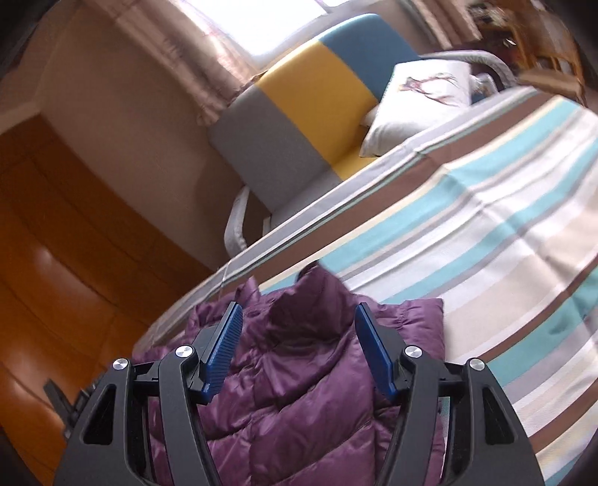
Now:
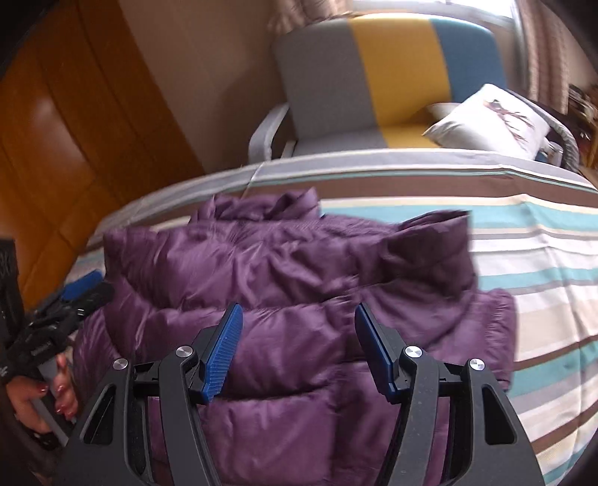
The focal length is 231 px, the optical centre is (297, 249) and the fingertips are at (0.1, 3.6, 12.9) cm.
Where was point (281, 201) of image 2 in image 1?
[236, 295]
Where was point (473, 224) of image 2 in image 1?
[394, 235]
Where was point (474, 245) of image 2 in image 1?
[397, 258]
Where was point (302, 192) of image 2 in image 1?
[247, 281]
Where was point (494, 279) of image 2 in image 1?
[422, 284]
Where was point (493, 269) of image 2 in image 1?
[420, 273]
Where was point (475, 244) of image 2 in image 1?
[399, 256]
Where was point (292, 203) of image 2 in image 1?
[242, 293]
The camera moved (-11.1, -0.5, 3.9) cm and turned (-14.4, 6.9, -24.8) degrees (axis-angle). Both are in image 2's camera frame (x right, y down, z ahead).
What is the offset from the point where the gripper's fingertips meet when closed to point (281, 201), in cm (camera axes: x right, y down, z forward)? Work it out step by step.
Match in image 1: (236, 295)
Lens distortion: small
Without the rotation = (236, 295) rotated by (14.4, -6.9, 24.8) degrees = (204, 202)
Shift in x = 204 − 281 = -77 px
Pixels from centre = 204 − 297 = -93 px
Depth = (focal length × move right − pixels from centre × move ahead) ÷ shift = (231 × (-11.1) − (-93) × 3.9) ÷ (-77) = (-2564.1 − (-362.7)) ÷ (-77) = -2201.4 ÷ (-77) = 28.6 cm
Right of the camera ≈ -2.0 cm
Down from the camera ≈ -6.1 cm
Offset = (right, down, depth) − fingertips = (-2.0, -6.1, 28.6) − (0.1, 3.6, 12.9) = (-2.1, -9.7, 15.7) cm
Between the fingers? no
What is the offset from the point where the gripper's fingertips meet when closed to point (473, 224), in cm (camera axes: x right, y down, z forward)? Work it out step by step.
Match in image 1: (394, 235)
Lens distortion: too large to triangulate
Estimated depth ≈ 20.4 cm
Right of the camera ≈ 19.9 cm
Down from the camera ≈ -2.9 cm
Offset = (right, down, depth) − fingertips = (19.9, -2.9, 20.4) − (0.1, 3.6, 12.9) = (19.8, -6.5, 7.5) cm
Between the fingers? no
